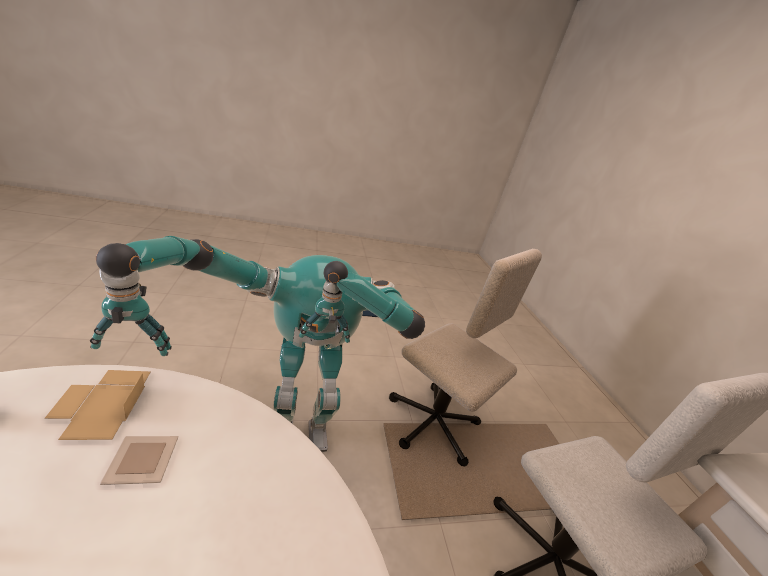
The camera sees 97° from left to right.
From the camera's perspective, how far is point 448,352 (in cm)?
194.2

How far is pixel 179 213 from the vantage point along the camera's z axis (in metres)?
4.090

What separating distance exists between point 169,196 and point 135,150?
0.557 metres

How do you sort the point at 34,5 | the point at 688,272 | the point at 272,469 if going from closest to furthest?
the point at 272,469 → the point at 688,272 → the point at 34,5

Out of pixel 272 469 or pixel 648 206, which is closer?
pixel 272 469

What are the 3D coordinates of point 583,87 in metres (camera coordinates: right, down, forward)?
(2.071, -2.082, 3.528)

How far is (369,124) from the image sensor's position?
4.029 metres

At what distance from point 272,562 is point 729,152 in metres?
3.297

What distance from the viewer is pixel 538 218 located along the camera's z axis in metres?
3.985

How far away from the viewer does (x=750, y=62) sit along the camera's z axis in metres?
2.185

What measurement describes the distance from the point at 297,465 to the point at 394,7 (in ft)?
13.956

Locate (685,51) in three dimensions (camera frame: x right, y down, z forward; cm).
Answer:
(229.0, -179.6, 258.1)

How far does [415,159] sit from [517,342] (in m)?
2.562

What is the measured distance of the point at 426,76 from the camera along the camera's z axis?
12.697ft

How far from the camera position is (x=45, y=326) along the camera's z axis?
2.184m

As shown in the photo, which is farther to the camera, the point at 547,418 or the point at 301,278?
the point at 547,418

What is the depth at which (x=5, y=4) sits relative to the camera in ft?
9.955

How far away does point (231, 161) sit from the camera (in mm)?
3988

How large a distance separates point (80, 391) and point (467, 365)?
161.9cm

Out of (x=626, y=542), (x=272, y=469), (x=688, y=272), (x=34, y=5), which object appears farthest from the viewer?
(x=34, y=5)

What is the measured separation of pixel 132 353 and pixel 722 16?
4.579m

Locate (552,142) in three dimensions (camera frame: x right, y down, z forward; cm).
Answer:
(193.0, -166.7, 389.2)
